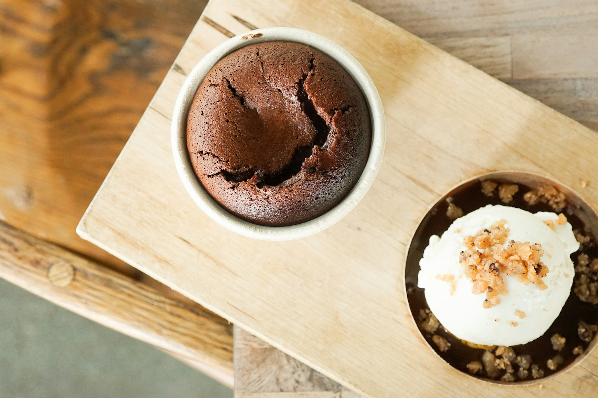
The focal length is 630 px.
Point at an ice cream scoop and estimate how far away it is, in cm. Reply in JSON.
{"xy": [519, 296], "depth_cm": 27.4}
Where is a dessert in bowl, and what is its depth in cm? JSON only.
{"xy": [277, 133], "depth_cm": 24.3}
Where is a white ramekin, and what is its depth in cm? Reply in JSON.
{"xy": [187, 163], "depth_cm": 26.1}
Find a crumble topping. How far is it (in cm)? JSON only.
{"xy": [500, 262], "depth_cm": 27.1}
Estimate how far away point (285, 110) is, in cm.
24.3
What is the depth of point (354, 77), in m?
0.26
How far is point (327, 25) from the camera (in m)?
0.31
